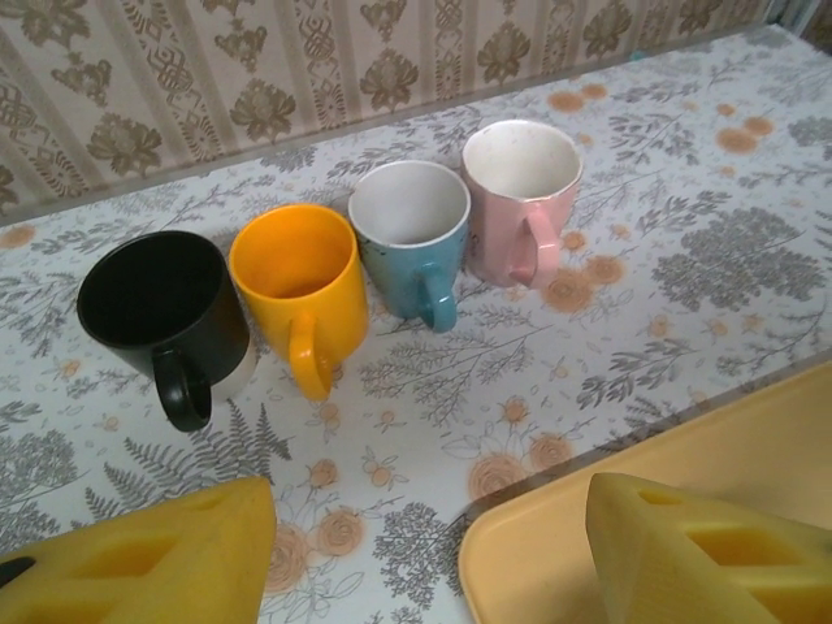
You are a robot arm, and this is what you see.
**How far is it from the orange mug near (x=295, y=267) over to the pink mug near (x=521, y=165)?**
0.184m

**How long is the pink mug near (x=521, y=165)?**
0.120m

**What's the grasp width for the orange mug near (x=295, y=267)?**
0.074m

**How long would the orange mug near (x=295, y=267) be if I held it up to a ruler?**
0.116m

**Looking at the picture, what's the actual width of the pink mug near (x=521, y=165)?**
0.068m

